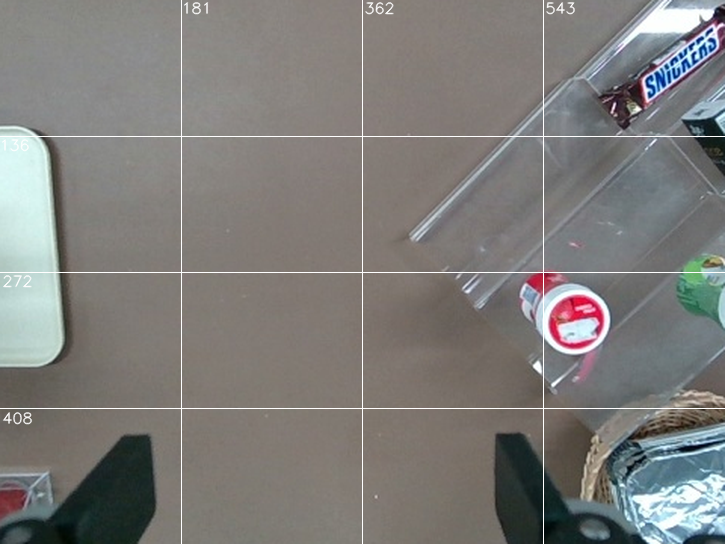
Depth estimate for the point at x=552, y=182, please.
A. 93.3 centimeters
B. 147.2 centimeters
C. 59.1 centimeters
C. 59.1 centimeters
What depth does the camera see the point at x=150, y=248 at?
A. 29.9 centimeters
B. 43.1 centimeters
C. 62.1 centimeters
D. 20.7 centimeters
C. 62.1 centimeters
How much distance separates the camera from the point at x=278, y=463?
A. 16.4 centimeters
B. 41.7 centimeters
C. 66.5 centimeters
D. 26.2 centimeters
C. 66.5 centimeters
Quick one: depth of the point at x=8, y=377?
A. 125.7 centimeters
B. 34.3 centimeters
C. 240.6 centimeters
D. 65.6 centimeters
D. 65.6 centimeters
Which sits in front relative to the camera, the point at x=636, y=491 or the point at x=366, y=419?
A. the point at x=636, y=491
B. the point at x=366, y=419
A. the point at x=636, y=491
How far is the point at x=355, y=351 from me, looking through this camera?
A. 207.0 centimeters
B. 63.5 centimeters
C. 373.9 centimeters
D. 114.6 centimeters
B. 63.5 centimeters
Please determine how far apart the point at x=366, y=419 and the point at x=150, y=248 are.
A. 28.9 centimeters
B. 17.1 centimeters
A. 28.9 centimeters
